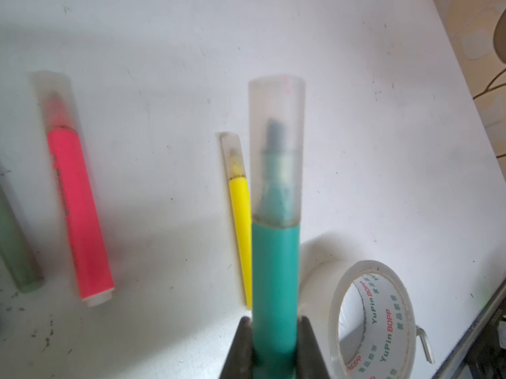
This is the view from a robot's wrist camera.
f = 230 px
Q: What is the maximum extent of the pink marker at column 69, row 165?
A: 0.129 m.
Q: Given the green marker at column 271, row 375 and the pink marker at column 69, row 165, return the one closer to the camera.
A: The green marker.
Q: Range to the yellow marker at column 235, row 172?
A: 0.186 m.
